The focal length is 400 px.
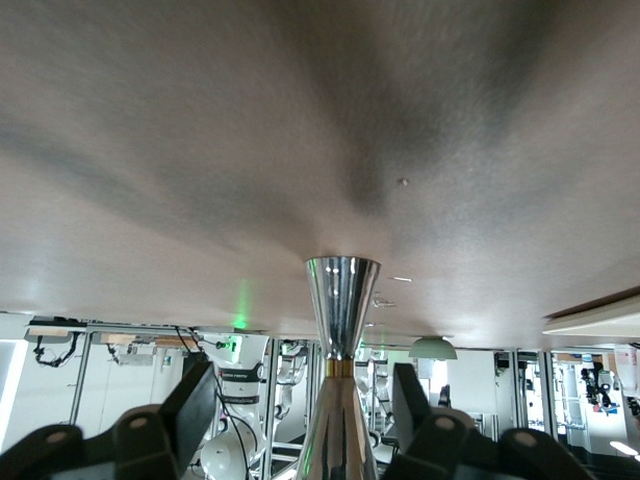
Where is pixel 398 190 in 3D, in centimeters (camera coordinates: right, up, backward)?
(2.2, 1.4, -11.2)

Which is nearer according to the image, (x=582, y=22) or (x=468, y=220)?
(x=582, y=22)

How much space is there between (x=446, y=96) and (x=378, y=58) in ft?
0.05

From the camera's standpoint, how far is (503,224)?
135 millimetres

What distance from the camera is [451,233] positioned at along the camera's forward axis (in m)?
0.15

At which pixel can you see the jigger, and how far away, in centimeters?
(342, 301), 19.9 centimeters

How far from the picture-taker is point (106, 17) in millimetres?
56

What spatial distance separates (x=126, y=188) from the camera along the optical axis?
120mm

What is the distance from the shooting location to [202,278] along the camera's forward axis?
0.28 meters

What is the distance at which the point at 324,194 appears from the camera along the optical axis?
11.7cm

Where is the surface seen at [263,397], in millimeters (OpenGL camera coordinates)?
(-174, -488, -1249)

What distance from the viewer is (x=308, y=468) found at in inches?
6.75

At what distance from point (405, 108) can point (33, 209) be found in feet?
0.46

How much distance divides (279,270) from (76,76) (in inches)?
6.90

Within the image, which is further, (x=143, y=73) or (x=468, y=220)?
(x=468, y=220)

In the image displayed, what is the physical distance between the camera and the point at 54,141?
93 mm

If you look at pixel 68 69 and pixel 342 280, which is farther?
pixel 342 280

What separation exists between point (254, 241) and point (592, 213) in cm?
12.4
